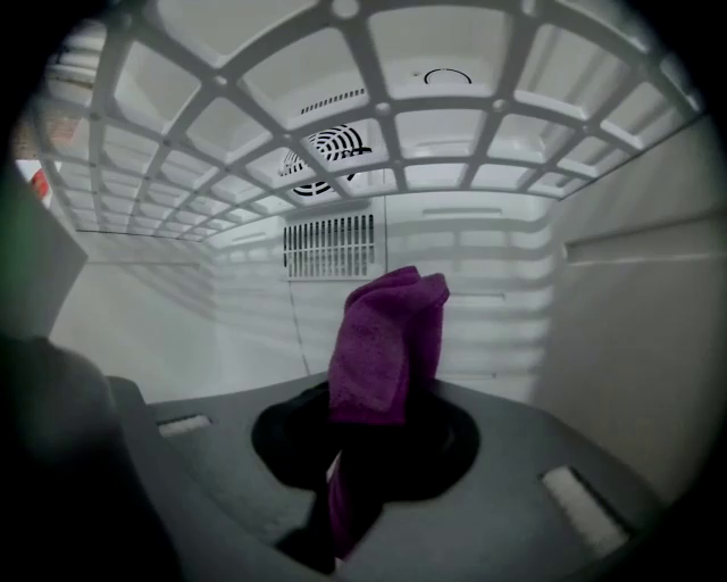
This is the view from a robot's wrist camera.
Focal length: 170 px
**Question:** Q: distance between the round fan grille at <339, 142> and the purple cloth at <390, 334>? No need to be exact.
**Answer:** 14 cm.

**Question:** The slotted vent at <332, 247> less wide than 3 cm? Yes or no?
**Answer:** No.

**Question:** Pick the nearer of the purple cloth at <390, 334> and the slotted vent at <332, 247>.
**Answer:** The purple cloth.

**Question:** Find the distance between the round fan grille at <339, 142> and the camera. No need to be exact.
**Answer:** 10 cm.

